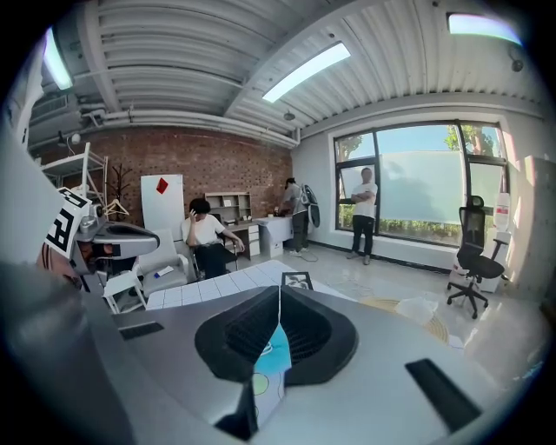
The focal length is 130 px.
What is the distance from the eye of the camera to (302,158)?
3.077m

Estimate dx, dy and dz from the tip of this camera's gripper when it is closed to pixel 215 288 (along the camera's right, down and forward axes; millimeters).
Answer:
(-232, 197, 343)

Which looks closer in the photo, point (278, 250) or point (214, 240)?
point (214, 240)

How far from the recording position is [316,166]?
111.88 inches

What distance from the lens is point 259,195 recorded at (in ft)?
9.278

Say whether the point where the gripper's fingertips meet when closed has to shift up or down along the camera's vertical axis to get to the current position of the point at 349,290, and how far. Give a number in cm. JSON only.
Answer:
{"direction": "down", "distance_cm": 79.1}

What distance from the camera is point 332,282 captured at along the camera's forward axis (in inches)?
64.72

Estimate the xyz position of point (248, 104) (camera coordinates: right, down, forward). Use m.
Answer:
(-0.515, -2.088, 1.838)

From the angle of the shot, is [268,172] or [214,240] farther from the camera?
[268,172]

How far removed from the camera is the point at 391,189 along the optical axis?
1.957 m

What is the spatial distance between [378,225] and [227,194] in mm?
2945

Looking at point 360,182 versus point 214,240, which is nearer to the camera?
point 214,240

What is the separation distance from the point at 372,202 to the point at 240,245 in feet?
6.851

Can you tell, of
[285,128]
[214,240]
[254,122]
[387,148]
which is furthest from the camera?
[285,128]

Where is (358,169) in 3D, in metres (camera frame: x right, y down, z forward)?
(1.674, -1.107, 2.396)

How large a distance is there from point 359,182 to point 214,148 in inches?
115.51

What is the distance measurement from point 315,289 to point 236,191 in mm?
2431

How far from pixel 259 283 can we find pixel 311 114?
3066 mm

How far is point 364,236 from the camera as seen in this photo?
2237 mm

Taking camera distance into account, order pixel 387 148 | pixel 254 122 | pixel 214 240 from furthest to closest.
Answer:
pixel 254 122 → pixel 387 148 → pixel 214 240

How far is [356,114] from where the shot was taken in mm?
1819

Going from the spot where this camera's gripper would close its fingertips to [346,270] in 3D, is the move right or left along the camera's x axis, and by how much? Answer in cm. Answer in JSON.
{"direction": "right", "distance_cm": 108.1}

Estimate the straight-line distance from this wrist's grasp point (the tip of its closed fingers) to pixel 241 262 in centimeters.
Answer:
241.2

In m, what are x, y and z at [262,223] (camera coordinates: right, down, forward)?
(-0.286, 0.017, 2.450)

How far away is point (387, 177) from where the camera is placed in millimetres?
1982

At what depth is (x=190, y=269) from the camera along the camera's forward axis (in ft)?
5.105

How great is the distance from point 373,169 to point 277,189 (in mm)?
2133
